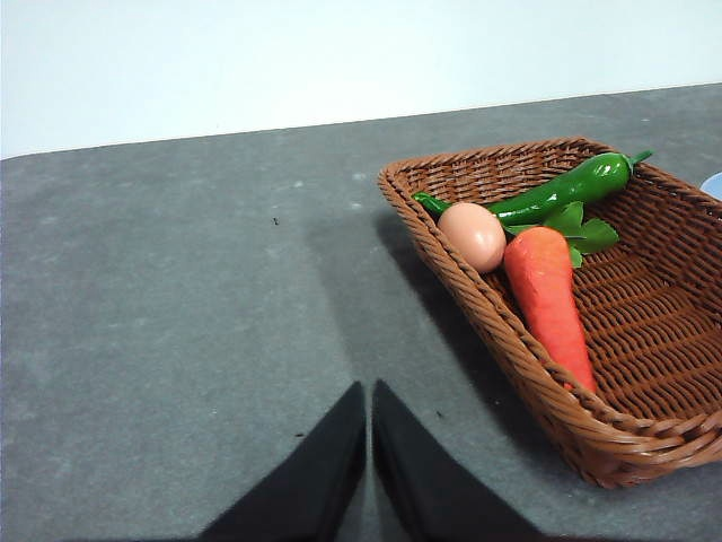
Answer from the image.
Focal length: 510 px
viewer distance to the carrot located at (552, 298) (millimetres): 285
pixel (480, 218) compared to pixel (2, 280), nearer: pixel (480, 218)
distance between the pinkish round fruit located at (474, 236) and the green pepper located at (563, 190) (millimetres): 98
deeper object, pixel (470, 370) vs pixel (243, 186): pixel (243, 186)
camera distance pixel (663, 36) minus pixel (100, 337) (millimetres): 402
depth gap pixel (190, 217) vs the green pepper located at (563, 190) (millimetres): 99
